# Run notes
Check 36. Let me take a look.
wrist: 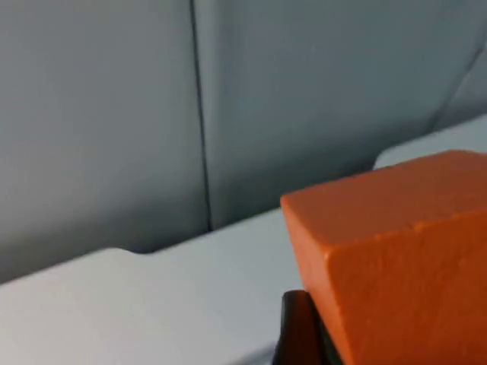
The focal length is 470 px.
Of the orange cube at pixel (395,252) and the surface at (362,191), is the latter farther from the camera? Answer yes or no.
Yes

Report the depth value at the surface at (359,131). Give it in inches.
27.2 inches

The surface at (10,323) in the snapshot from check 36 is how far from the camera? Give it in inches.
21.5 inches

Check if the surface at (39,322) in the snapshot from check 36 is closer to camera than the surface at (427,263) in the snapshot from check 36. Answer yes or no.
No

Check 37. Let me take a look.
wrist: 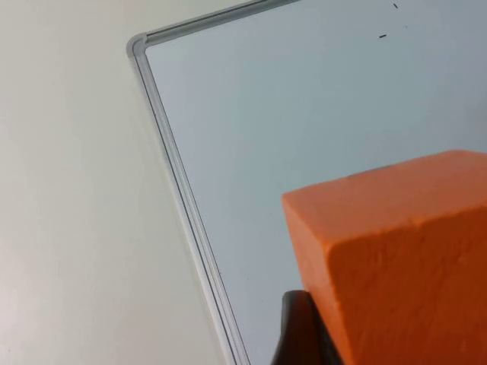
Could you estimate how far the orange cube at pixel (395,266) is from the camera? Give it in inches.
3.2 inches

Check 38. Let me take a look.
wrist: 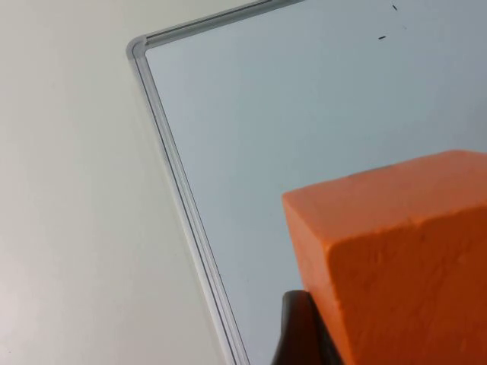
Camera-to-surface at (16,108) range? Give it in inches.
17.9 inches

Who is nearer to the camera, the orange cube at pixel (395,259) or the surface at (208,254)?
The orange cube at pixel (395,259)

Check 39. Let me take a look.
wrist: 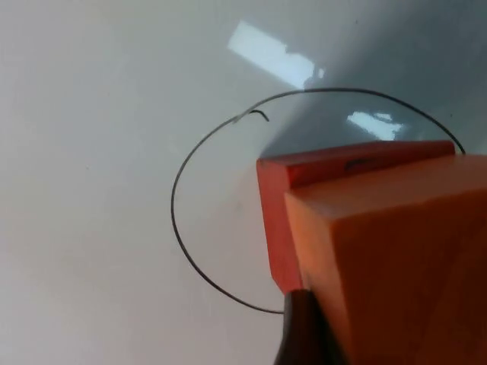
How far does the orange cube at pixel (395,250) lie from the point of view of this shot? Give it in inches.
3.3 inches

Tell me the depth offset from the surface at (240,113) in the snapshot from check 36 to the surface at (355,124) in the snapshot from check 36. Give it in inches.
5.0 inches

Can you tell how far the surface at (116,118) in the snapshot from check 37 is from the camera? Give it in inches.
17.7 inches

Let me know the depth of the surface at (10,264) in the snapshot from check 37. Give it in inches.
15.7 inches

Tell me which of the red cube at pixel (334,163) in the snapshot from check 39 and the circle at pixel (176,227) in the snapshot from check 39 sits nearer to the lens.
The red cube

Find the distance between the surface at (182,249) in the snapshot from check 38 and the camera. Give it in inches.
15.8 inches

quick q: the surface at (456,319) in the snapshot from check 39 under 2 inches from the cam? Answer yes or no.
No

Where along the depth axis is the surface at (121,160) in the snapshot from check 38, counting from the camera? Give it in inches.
17.1 inches

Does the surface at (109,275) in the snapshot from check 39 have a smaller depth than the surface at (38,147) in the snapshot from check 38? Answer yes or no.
Yes

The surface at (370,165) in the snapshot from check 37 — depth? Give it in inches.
16.7 inches

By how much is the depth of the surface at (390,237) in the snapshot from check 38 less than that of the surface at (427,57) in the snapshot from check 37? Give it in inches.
15.2 inches

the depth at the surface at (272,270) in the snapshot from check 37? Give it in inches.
15.4 inches

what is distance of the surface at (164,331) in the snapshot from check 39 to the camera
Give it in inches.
7.2 inches

